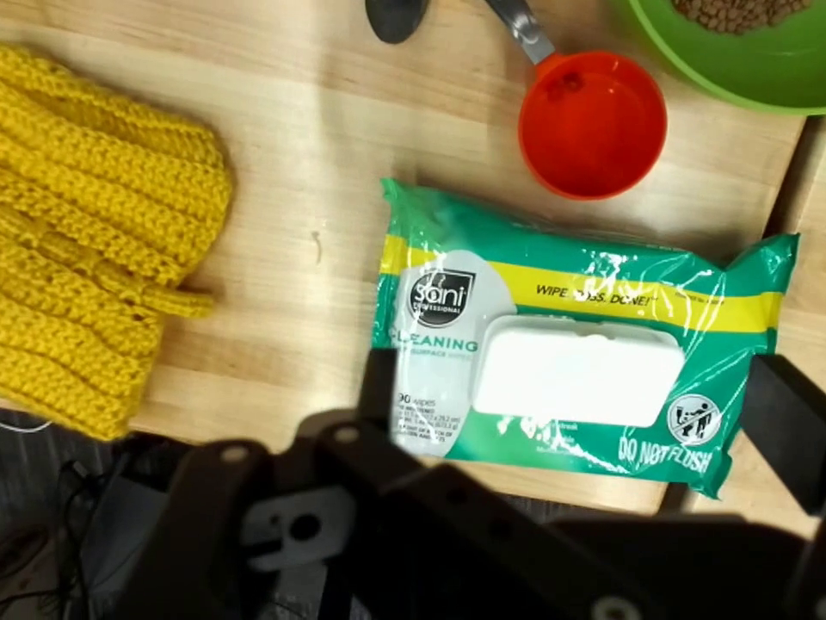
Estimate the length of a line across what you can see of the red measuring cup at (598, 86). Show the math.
Actual size ≈ 6.3 cm
Opposite edges: (522, 105), (648, 75)
Size in the image = sqrt((648 - 522)^2 + (105 - 75)^2) = 130 px
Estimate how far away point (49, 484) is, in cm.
132.3
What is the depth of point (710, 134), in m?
0.359
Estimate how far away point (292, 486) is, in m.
0.109
